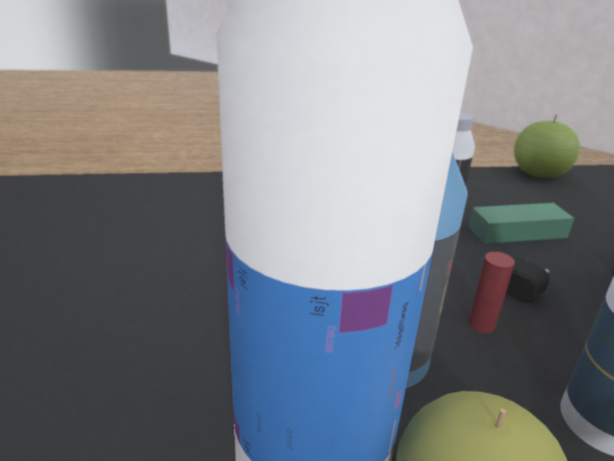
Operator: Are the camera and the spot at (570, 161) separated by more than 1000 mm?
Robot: no
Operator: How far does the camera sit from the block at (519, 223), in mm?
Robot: 511
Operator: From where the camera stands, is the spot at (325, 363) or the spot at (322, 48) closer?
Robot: spot at (322, 48)
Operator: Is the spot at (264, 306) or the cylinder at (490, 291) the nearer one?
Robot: spot at (264, 306)
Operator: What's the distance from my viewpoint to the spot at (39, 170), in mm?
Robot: 2465
